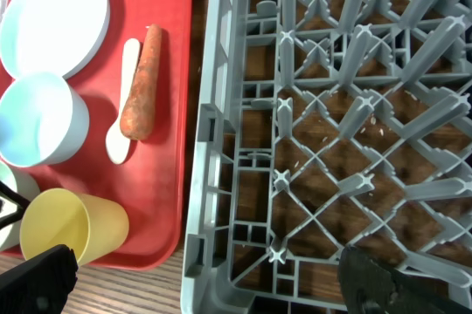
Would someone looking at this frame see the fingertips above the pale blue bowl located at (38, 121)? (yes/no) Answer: No
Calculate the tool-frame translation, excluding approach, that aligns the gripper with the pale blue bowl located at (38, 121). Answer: 8.9 inches to the left and 1.7 inches down
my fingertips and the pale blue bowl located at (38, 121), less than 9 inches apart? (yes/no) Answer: No
